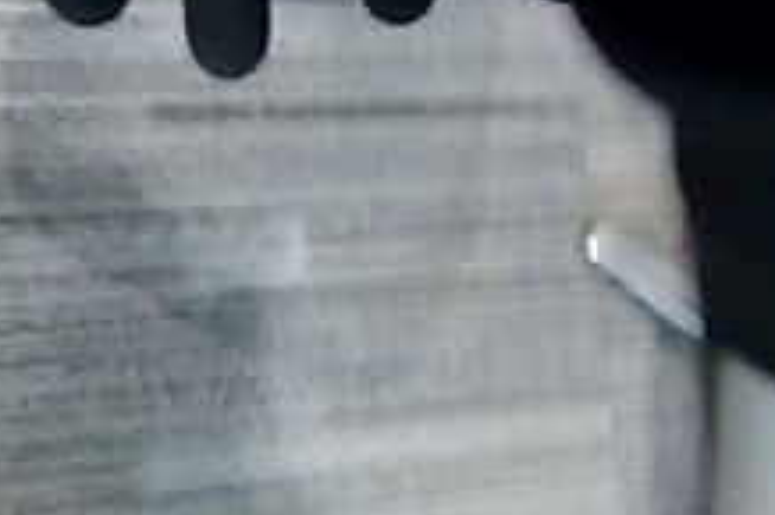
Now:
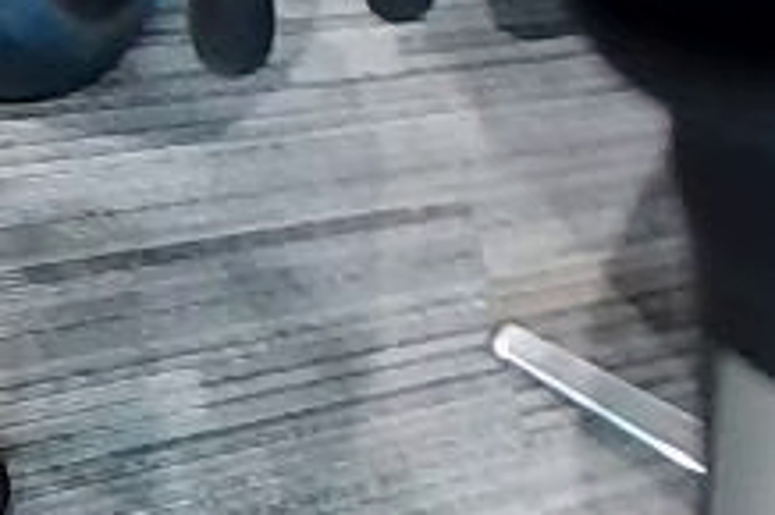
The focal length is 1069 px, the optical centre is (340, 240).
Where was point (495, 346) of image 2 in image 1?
[586, 247]
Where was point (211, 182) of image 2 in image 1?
[334, 44]
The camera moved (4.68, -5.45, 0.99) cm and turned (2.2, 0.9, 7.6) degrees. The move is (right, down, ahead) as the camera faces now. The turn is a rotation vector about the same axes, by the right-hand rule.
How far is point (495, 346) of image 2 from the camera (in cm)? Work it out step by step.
In image 1: (586, 247)
Lens distortion: small
With the camera's turn undone = (586, 247) rotated by (-2.2, -0.9, -7.6) degrees = (570, 256)
Shift in y = 256 - 346 = -90 px
Pixels from centre = 256 - 240 = 16 px
Depth = (focal length * move down - pixels from centre * move ahead) / shift = (1069 * (-5.45) - 16 * 0.99) / (-90) = (-5826.05 - 15.84) / (-90) = -5841.89 / (-90) = 64.9 cm
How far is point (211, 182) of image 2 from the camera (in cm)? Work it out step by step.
In image 1: (334, 44)
Lens distortion: small
With the camera's turn undone = (334, 44) rotated by (-2.2, -0.9, -7.6) degrees = (294, 90)
Shift in y = 90 - 182 = -92 px
Pixels from centre = 90 - 240 = -150 px
Depth = (focal length * move down - pixels from centre * move ahead) / shift = (1069 * (-5.45) - (-150) * 0.99) / (-92) = (-5826.05 - (-148.5)) / (-92) = -5677.55 / (-92) = 61.7 cm
